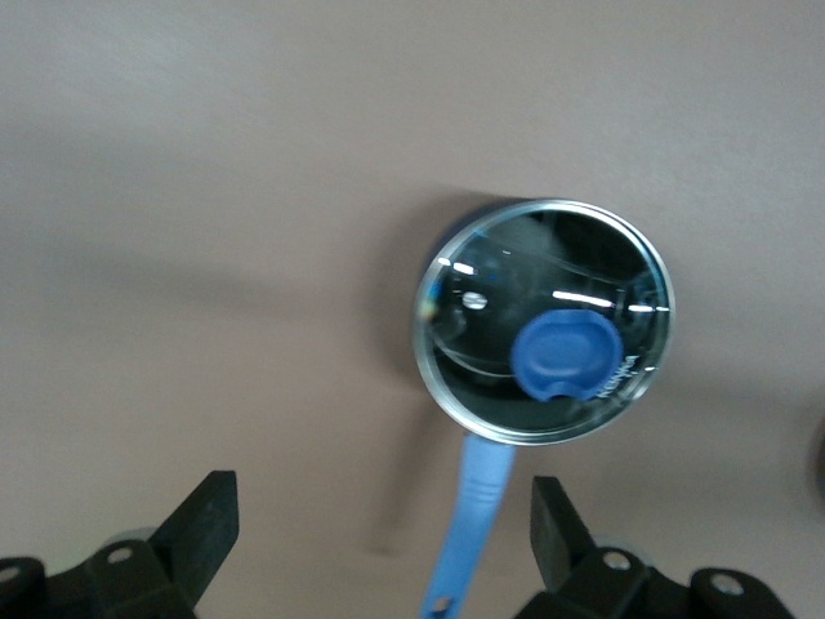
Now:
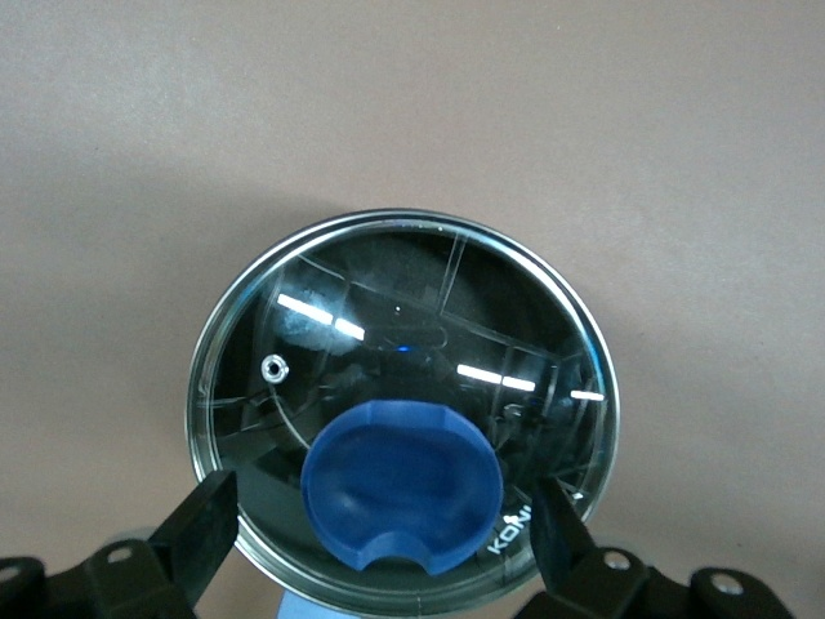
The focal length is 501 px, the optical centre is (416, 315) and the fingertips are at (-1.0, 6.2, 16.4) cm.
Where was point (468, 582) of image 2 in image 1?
[595, 413]
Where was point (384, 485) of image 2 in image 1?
[557, 356]
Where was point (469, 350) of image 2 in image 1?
[563, 281]
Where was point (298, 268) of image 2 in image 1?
[477, 240]
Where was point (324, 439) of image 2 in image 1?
[522, 334]
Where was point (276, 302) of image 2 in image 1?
[464, 263]
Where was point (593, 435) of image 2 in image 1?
[656, 324]
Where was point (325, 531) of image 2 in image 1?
[526, 384]
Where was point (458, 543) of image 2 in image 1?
[595, 383]
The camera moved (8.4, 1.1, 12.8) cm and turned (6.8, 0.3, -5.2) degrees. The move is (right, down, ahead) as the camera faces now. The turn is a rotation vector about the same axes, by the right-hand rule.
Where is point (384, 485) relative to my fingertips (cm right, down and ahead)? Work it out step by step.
Same point in image 1: (557, 356)
Lens distortion: small
With the camera's turn undone = (557, 356) rotated by (-6.8, -0.3, 5.2) degrees = (550, 429)
Parallax in x = 550 - 384 = 166 px
Pixels from centre = 550 - 416 = 134 px
Depth = (focal length * move right - pixels from centre * move ahead) / parallax = (501 * 8.4 - 134 * 12.8) / 166 = (4208.4 - 1715.2) / 166 = 2493.2 / 166 = 15.0 cm
Right of the camera = (x - centre x) * depth / focal length = (384 - 416) * 15.0 / 501 = -1.0 cm
Down from the camera = (y - centre y) * depth / focal length = (485 - 315) * 15.0 / 501 = 5.1 cm
From the fingertips = (right, down, depth) - fingertips = (-1.0, 5.1, 15.0) - (-1.0, 6.2, 16.4) = (0.0, -1.1, -1.4) cm
Is that point where the fingertips would close? maybe
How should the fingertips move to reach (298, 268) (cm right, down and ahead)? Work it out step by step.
Same point in image 1: (477, 240)
Lens distortion: small
With the camera's turn undone = (477, 240) rotated by (-6.8, -0.3, 5.2) degrees = (478, 306)
Parallax in x = 478 - 298 = 180 px
Pixels from centre = 478 - 416 = 62 px
Depth = (focal length * move right - pixels from centre * move ahead) / parallax = (501 * 8.4 - 62 * 12.8) / 180 = (4208.4 - 793.6) / 180 = 3414.8 / 180 = 19.0 cm
Right of the camera = (x - centre x) * depth / focal length = (298 - 416) * 19.0 / 501 = -4.5 cm
Down from the camera = (y - centre y) * depth / focal length = (268 - 315) * 19.0 / 501 = -1.8 cm
From the fingertips = (right, down, depth) - fingertips = (-4.5, -1.8, 19.0) - (-1.0, 6.2, 16.4) = (-3.5, -8.0, 2.6) cm
Is that point where the fingertips would close? no
